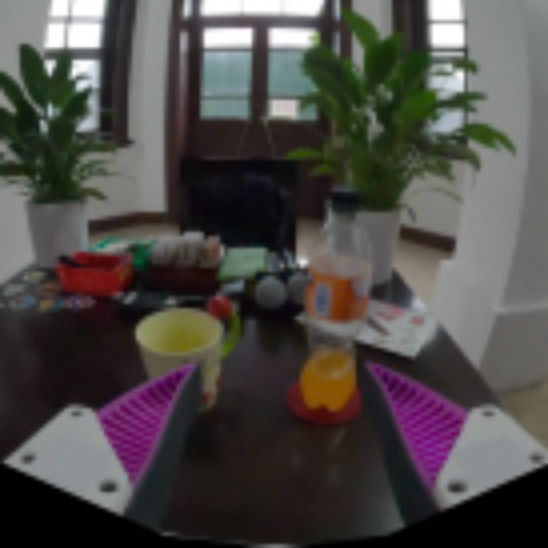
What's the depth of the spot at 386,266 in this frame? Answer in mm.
701 millimeters
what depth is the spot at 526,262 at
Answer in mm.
1057 millimeters
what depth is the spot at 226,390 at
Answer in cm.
42.0 centimeters
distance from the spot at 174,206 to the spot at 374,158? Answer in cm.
310.7 centimeters
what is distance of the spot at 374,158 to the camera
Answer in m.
0.649 meters
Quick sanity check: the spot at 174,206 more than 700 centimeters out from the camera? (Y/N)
N
